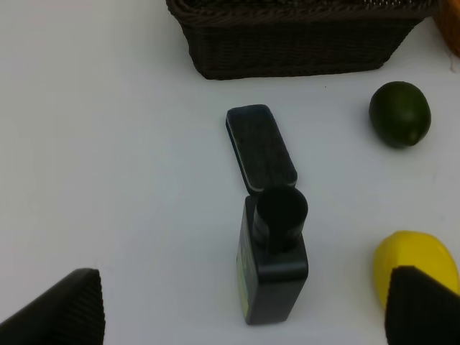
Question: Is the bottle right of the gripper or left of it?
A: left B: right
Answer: B

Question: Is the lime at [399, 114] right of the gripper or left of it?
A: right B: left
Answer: A

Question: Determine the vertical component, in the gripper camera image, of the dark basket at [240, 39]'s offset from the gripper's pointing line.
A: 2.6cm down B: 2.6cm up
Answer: B

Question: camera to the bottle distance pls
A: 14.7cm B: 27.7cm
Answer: B

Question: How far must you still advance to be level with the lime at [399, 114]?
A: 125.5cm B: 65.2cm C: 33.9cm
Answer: C

